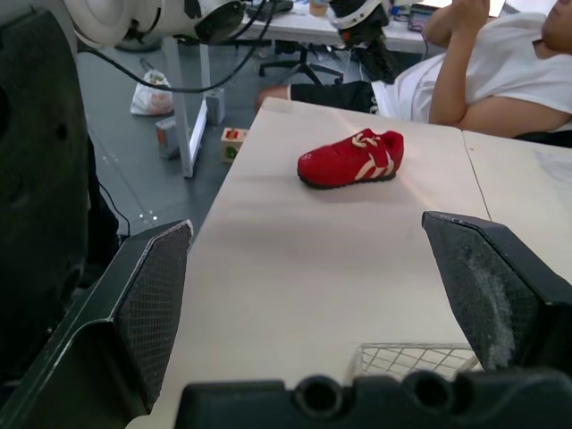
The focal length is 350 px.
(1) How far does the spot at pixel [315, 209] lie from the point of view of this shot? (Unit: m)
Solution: Around 0.462 metres.
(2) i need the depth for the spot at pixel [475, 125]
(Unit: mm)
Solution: I'd say 856 millimetres.
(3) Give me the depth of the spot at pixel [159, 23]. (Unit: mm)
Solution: 336 millimetres, roughly.
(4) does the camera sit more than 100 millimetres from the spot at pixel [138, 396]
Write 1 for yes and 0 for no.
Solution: 0
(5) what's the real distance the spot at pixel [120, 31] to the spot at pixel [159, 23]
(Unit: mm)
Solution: I get 52 millimetres.
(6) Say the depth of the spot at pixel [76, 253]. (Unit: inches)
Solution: Maybe 11.5 inches.
